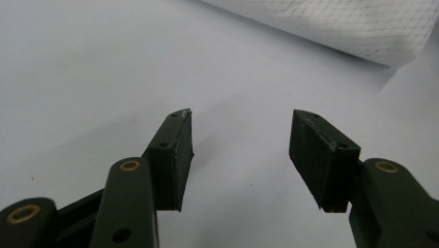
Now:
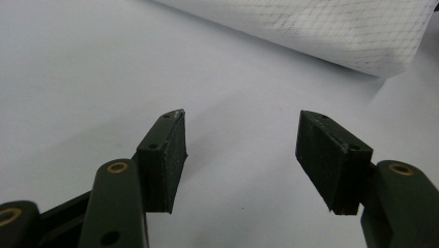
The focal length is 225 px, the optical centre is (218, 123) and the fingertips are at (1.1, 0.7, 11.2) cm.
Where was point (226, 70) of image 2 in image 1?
[234, 65]
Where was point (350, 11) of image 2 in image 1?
out of view
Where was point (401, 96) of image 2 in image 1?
[411, 86]
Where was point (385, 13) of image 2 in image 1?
[396, 1]
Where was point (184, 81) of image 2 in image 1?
[192, 78]
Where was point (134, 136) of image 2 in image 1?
[143, 133]
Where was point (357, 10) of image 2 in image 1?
out of view
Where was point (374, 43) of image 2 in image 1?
[384, 31]
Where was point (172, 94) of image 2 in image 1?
[179, 92]
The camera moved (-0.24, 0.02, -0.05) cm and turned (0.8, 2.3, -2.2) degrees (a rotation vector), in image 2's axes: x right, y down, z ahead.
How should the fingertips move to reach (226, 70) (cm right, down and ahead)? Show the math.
In image 1: (234, 65)
Lens distortion: small
Without the rotation = (234, 65) rotated by (-0.8, -2.3, 2.2) degrees = (227, 69)
Disparity in x = 227 - 226 = 1 px, too small to triangulate
Depth ≈ 16.4 cm
Right of the camera = (x - centre x) · depth / focal length = (226 - 218) · 16.4 / 225 = 0.6 cm
Down from the camera = (y - centre y) · depth / focal length = (70 - 123) · 16.4 / 225 = -3.9 cm
Offset = (right, down, depth) - fingertips = (0.6, -3.9, 16.4) - (1.1, 0.7, 11.2) = (-0.5, -4.6, 5.2) cm
If I closed now, would that point be between the fingertips? no
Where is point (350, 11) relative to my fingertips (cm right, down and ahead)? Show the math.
In image 1: out of view, so can't triangulate
Depth ≈ 16.8 cm
Right of the camera ≈ 10.0 cm
Down from the camera ≈ -8.5 cm
Offset = (right, down, depth) - fingertips = (10.0, -8.5, 16.8) - (1.1, 0.7, 11.2) = (8.9, -9.2, 5.6) cm
If I closed now, would that point be between the fingertips? no
